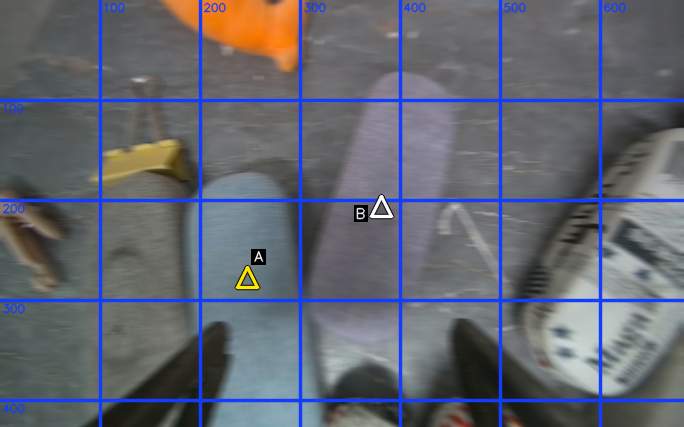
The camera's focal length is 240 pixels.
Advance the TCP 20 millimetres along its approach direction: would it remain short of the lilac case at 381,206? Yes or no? yes
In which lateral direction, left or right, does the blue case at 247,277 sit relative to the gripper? left
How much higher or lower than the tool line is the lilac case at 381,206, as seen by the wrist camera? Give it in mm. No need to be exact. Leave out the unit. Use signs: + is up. 26
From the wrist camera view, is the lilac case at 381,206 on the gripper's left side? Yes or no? no
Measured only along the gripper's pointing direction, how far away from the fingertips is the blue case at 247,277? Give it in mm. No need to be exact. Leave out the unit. 37
